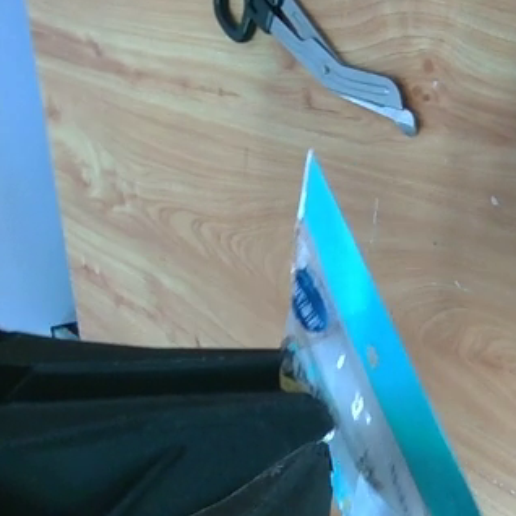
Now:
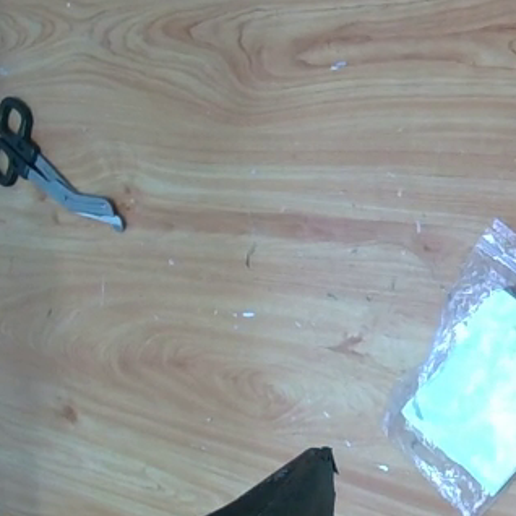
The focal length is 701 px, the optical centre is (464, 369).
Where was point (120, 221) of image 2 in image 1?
[412, 119]
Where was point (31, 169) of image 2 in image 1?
[276, 17]
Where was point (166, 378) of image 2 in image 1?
[463, 377]
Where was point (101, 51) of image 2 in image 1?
out of view
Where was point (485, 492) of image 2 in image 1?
out of view
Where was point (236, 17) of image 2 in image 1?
out of view
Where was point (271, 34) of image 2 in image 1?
out of view
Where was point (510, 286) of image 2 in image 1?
out of view
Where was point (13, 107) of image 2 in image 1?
out of view
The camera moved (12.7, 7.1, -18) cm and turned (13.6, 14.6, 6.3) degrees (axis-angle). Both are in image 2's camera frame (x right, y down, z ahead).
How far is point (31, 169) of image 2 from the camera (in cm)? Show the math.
Match in image 1: (276, 17)
Lens distortion: small
With the camera's turn undone = (276, 17) rotated by (-13.6, -14.6, -6.3) degrees = (61, 213)
Parallax in y = 213 - 169 = 44 px
Pixels from centre = 213 - 369 = -156 px
Depth = (focal length * move down - pixels from centre * move ahead) / parallax = (701 * 7.1 - (-156) * (-18)) / 44 = (4977.1 - 2808) / 44 = 2169.1 / 44 = 49.3 cm
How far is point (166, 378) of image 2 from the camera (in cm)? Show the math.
Match in image 1: (463, 377)
Lens distortion: small
With the camera's turn undone = (463, 377) rotated by (-13.6, -14.6, -6.3) degrees = (287, 561)
Parallax in y = 561 - 378 = 183 px
Pixels from centre = 561 - 369 = 192 px
Depth = (focal length * move down - pixels from centre * move ahead) / parallax = (701 * 7.1 - 192 * (-18)) / 183 = (4977.1 - (-3456)) / 183 = 8433.1 / 183 = 46.1 cm
